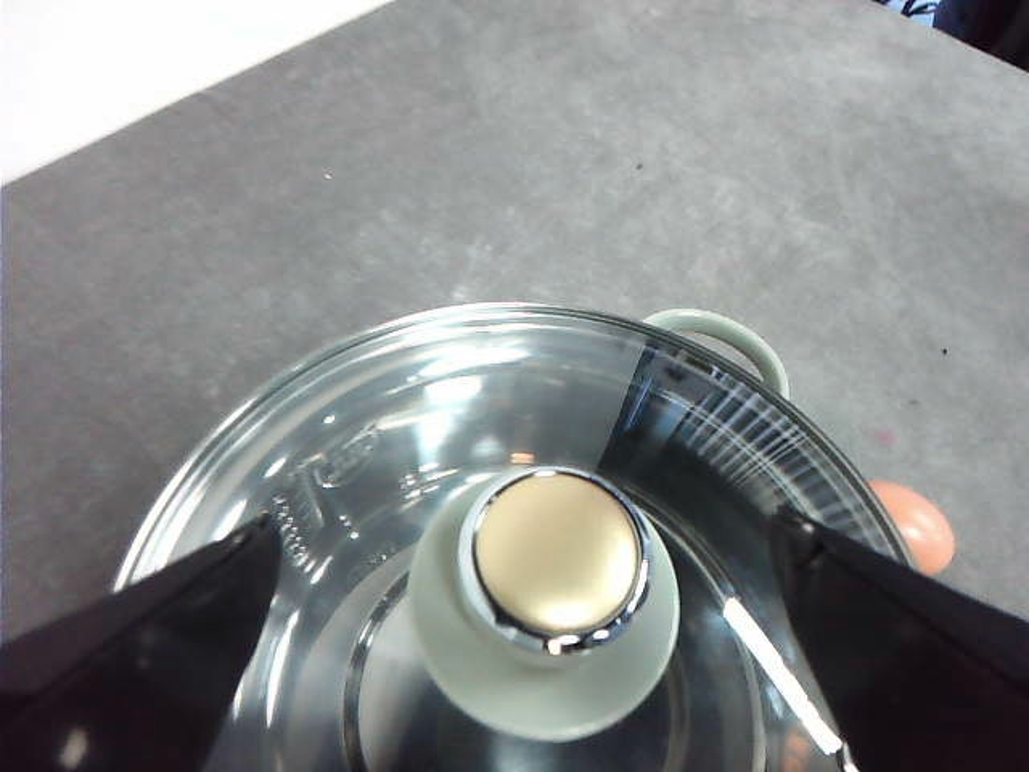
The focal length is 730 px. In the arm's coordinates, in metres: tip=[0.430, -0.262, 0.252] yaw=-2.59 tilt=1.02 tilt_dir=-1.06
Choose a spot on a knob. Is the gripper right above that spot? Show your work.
Knob: at (552, 576)
Going straight down, the gripper lands at: (518, 611)
Offset right in the image ≈ 0.007 m
Offset up in the image ≈ 0.008 m
Image right, in the arm's axes = (cos(yaw), sin(yaw)) = (cos(-2.59), sin(-2.59)) = (-0.852, -0.524)
Image up, in the arm's axes = (-sin(yaw), cos(yaw)) = (0.524, -0.852)
Move = offset right × image right + offset up × image up = 0.007 × (-0.852, -0.524) + 0.008 × (0.524, -0.852) = (-0.002, -0.010) m
New position = tip + move = (0.430, -0.262) + (-0.002, -0.010) = (0.428, -0.272) m
Distance to move = √((-0.002)² + (-0.010)²) = 0.010 m
Lined up (within 0.02 m)? 0.010 < 0.02, so yes
